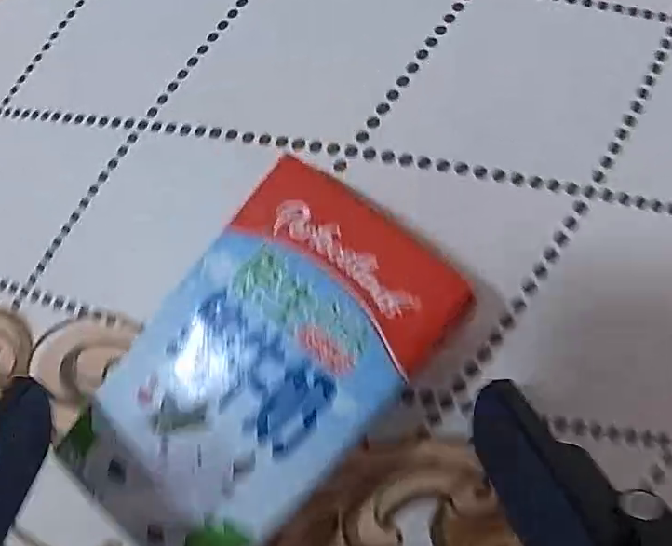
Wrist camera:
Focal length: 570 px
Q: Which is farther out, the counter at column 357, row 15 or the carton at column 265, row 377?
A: counter
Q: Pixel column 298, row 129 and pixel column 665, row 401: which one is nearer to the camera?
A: pixel column 665, row 401
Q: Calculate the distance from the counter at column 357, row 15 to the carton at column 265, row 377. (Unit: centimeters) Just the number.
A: 10.3
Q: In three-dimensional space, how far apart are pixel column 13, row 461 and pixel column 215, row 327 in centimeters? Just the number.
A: 4.6
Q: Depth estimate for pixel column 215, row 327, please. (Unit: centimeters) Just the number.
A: 10.8
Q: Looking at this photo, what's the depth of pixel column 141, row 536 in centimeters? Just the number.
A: 10.5
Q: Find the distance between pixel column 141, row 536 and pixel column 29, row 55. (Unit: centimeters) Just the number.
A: 15.9
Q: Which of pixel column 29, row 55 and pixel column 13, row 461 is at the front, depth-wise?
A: pixel column 13, row 461
